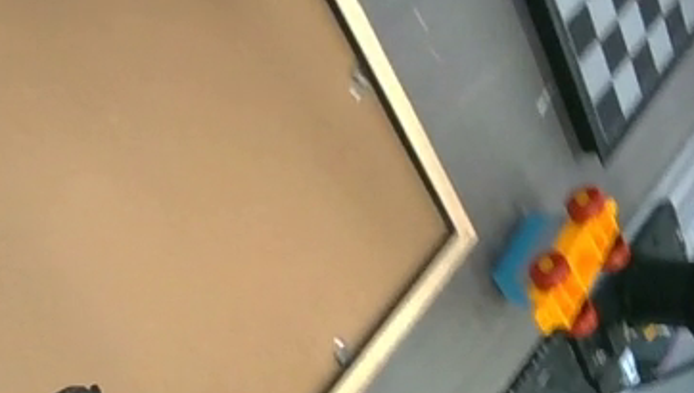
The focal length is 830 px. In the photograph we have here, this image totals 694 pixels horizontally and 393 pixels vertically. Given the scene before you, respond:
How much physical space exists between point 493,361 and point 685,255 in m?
0.289

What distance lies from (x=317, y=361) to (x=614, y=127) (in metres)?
0.353

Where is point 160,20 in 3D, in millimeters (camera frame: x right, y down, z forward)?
(-92, -86, 425)

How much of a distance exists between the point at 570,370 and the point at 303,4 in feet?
1.249

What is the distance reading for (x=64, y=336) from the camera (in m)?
0.378

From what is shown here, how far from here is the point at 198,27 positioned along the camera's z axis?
439mm

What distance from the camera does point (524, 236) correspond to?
61.8 cm

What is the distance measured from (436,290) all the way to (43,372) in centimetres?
28.2

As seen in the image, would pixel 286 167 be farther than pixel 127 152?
Yes

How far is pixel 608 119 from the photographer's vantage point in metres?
0.686

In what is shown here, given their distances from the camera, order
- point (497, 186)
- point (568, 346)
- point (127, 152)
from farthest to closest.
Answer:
1. point (568, 346)
2. point (497, 186)
3. point (127, 152)

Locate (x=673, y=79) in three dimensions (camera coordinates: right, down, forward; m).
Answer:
(0.315, -0.111, 0.813)

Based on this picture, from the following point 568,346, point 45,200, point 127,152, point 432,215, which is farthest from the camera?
point 568,346

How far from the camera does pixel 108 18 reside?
1.330ft

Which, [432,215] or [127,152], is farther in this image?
[432,215]

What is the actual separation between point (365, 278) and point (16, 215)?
0.216 metres

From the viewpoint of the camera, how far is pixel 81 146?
0.391m

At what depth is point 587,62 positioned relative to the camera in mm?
665

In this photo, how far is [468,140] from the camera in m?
0.596

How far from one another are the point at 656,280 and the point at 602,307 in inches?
2.07

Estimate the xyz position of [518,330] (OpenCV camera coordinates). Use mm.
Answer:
(133, 104, 633)

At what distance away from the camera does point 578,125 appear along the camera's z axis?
67.9 cm
